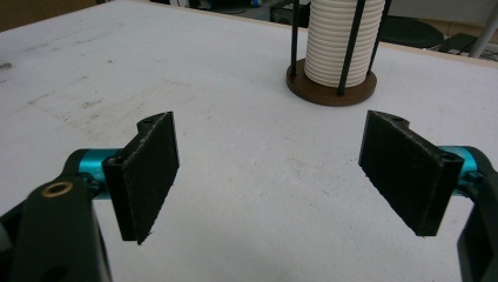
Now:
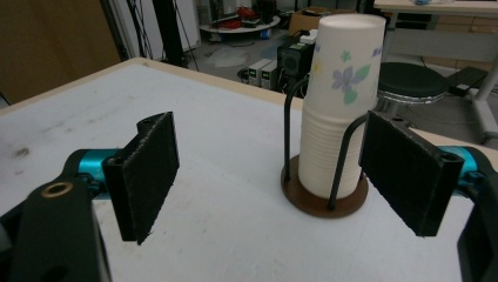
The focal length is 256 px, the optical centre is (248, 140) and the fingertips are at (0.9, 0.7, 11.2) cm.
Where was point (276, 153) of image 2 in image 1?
[279, 61]
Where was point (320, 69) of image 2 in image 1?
out of view
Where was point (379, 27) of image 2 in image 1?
out of view
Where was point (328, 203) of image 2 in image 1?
[337, 91]
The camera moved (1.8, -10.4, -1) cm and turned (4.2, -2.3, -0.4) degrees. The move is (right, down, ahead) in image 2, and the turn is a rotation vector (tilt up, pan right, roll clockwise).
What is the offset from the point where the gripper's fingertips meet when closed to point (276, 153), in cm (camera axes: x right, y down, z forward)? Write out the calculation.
Same point in image 1: (279, 61)
Lens distortion: small
Corrected for the turn = (279, 61) rotated by (-4.2, 2.3, 0.4) degrees = (289, 81)
Disparity in y = 81 - 153 = -72 px
Pixels from centre = 81 - 140 = -59 px
Depth = (focal length × move down - pixels from centre × move ahead) / disparity = (256 × (-10.4) - (-59) × (-1)) / (-72) = (-2662.4 - 59) / (-72) = -2721.4 / (-72) = 37.8 cm
Right of the camera = (x - centre x) × depth / focal length = (276 - 248) × 37.8 / 256 = 4.1 cm
Down from the camera = (y - centre y) × depth / focal length = (153 - 140) × 37.8 / 256 = 1.9 cm
From the fingertips = (right, down, depth) - fingertips = (4.1, 1.9, 37.8) - (0.9, 0.7, 11.2) = (3.2, 1.2, 26.6) cm
Between the fingers? no
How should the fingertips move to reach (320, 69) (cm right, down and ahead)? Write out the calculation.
Same point in image 1: out of view, so can't triangulate
Estimated depth ≈ 22.9 cm
Right of the camera = (x - centre x) × depth / focal length = (320 - 248) × 22.9 / 256 = 6.4 cm
Down from the camera = (y - centre y) × depth / focal length = (69 - 140) × 22.9 / 256 = -6.4 cm
From the fingertips = (right, down, depth) - fingertips = (6.4, -6.4, 22.9) - (0.9, 0.7, 11.2) = (5.5, -7.1, 11.7) cm
Between the fingers? no
